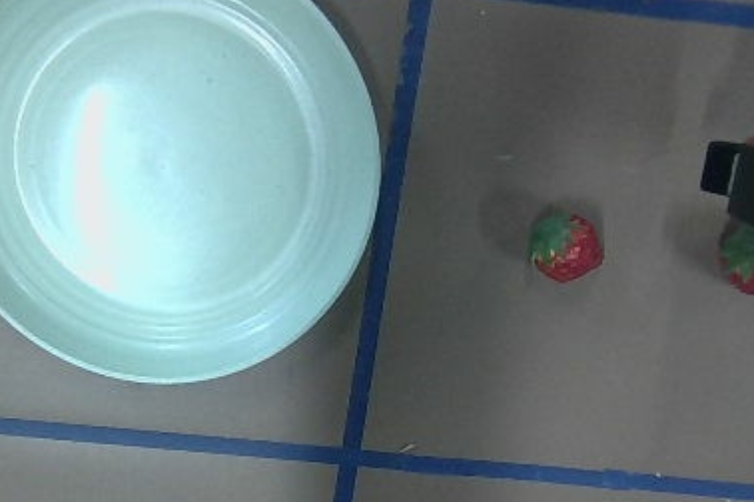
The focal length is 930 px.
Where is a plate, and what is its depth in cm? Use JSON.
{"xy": [156, 142], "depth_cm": 42.4}
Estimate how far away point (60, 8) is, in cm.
39.5
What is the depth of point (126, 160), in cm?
42.6
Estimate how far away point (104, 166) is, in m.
0.43
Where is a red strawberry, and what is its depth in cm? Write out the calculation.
Pixel: (565, 240)
Edges: (532, 261), (595, 230)
Span in the image = sqrt((595 - 532)^2 + (261 - 230)^2) = 70 px
Real span ≈ 3.1 cm
Distance from the camera = focal length * real span / span in the image = 930 * 3.1 / 70 = 41.2 cm
